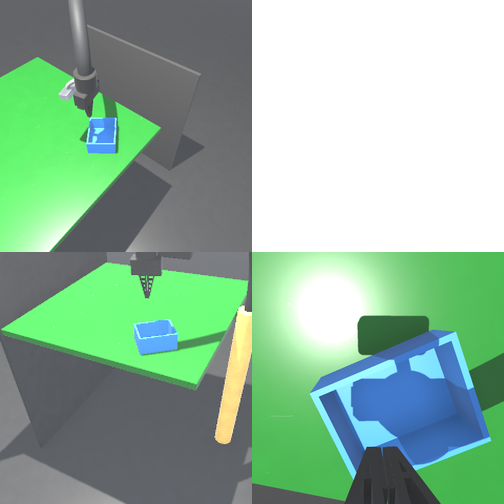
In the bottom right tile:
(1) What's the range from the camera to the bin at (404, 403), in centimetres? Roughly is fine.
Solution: 28 centimetres
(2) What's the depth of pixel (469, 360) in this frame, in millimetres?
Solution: 277 millimetres
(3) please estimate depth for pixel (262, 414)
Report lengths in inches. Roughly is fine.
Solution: 11 inches
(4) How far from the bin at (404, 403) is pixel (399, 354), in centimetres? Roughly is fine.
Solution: 9 centimetres
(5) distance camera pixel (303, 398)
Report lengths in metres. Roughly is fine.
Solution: 0.27 metres
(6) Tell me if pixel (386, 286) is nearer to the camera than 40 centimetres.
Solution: Yes
